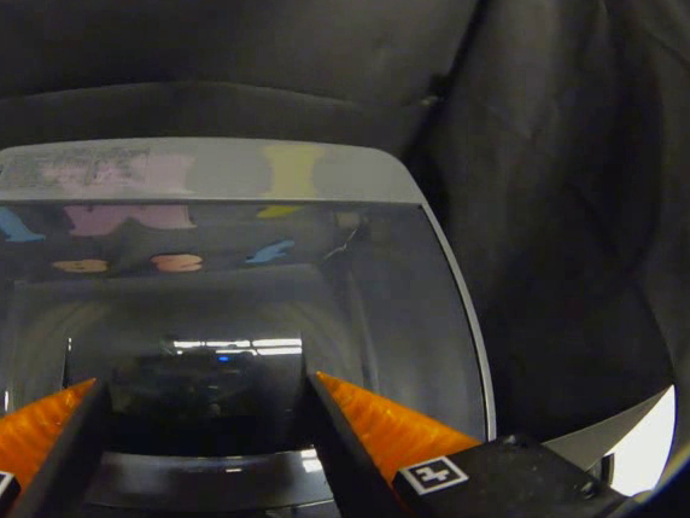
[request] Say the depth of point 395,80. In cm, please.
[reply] 70.1 cm
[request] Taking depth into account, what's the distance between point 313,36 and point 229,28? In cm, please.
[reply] 14.3 cm
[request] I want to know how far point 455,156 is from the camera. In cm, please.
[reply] 81.5 cm
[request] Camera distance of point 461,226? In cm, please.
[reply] 86.6 cm
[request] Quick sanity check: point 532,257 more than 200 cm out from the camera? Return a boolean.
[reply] False
